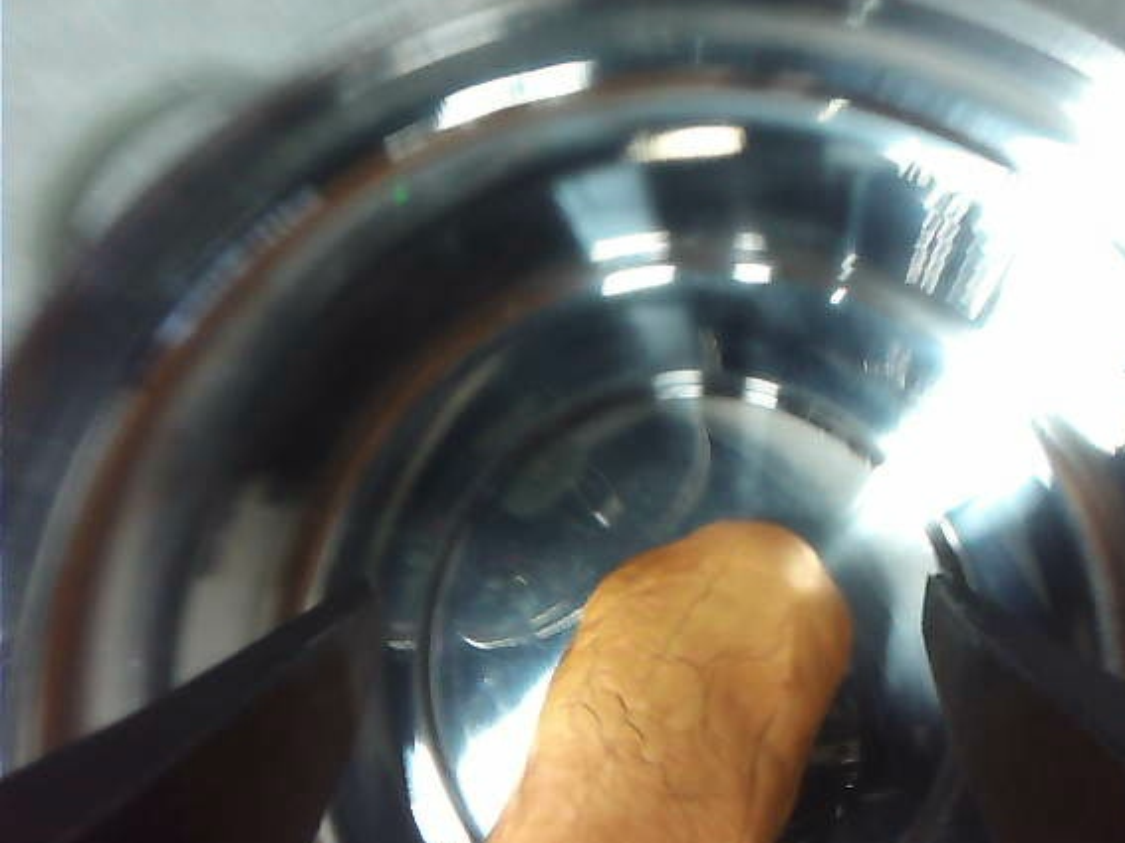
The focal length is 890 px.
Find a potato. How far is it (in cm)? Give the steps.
Pixel: (699, 675)
Opposite edges: (559, 669), (802, 766)
Size in pixels = √((802 - 559)² + (766 - 669)²) = 262 px
True size ≈ 4.5 cm
Depth = focal length · true size / size in pixels = 890 · 4.5 / 262 = 15.3 cm
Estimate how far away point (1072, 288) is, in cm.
15.9
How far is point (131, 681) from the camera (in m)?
0.167
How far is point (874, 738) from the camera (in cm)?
20.6
